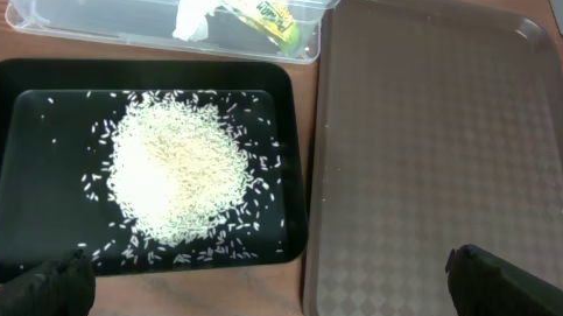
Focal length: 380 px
remaining stroke from fingertips to the black tray at <23, 213> (mm) = 182
the black tray at <23, 213> left-right relation to gripper = left
